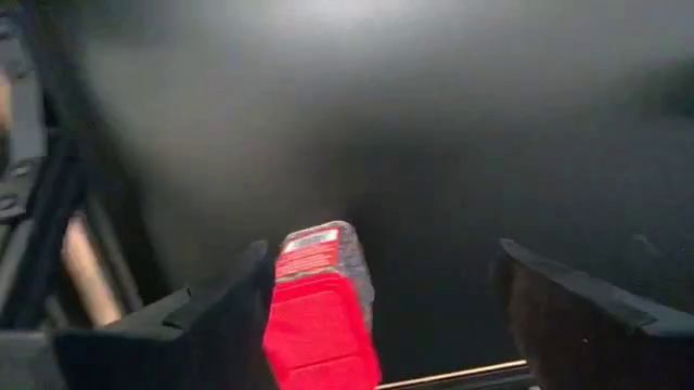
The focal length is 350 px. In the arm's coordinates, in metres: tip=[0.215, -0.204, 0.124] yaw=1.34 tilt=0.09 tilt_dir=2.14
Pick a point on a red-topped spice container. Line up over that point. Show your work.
Red-topped spice container: at (320, 319)
Going straight down, the gripper lands at: (354, 173)
Offset right in the picture ≈ -0.022 m
Offset up in the picture ≈ -0.051 m
Picture right, in the arm's axes = (cos(yaw), sin(yaw)) = (cos(1.34), sin(1.34)) = (0.229, 0.973)
Picture up, in the arm's axes = (-sin(yaw), cos(yaw)) = (-0.973, 0.229)
Move = offset right * picture right + offset up * picture up = -0.022 * (0.229, 0.973) + (-0.051) * (-0.973, 0.229) = (0.045, -0.033) m
New position = tip + move = (0.215, -0.204) + (0.045, -0.033) = (0.260, -0.237) m
Distance to move = sqrt(0.045^2 + (-0.033)^2) = 0.056 m
Lined up to begin with (within 0.02 m)? 0.056 >= 0.02, so no
